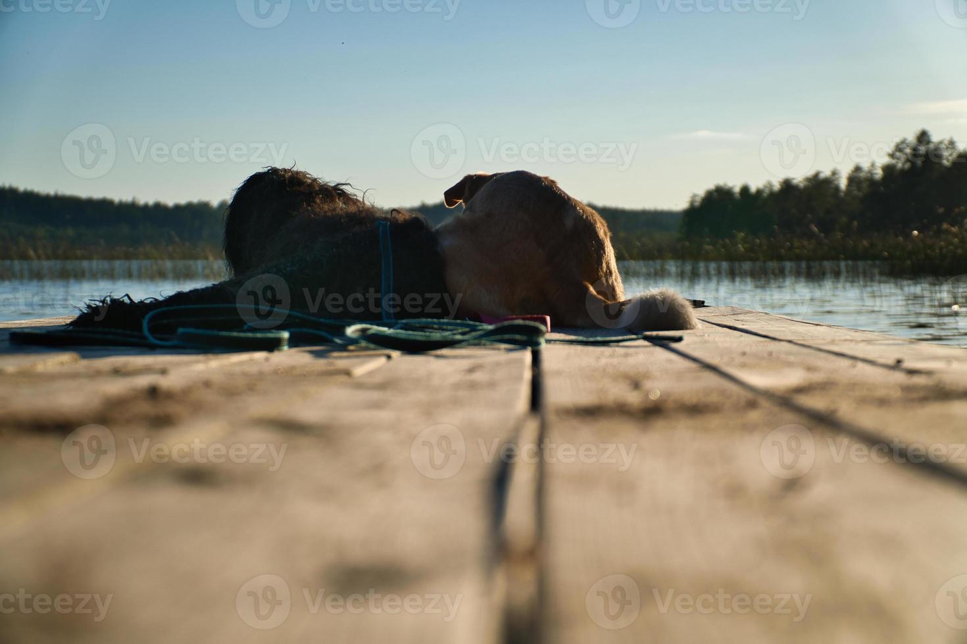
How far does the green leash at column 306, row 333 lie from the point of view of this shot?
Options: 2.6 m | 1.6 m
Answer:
1.6 m
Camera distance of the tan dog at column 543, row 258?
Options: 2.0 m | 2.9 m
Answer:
2.0 m
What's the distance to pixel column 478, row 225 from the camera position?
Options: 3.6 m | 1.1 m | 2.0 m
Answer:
2.0 m
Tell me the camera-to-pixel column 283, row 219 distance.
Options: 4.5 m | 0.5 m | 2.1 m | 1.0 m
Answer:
2.1 m
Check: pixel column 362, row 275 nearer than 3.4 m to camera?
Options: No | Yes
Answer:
Yes
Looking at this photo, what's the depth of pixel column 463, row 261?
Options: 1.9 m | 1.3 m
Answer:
1.9 m
